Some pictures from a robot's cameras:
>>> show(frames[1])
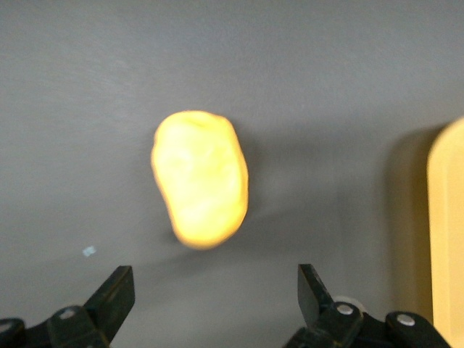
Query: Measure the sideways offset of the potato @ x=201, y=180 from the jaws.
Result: Left: 1.1 cm.
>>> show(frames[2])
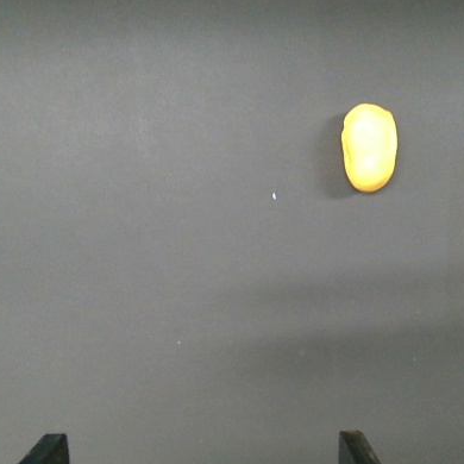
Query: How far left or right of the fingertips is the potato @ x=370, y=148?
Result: Right: 15.7 cm.
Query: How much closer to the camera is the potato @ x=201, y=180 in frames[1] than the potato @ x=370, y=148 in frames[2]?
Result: 31.6 cm.
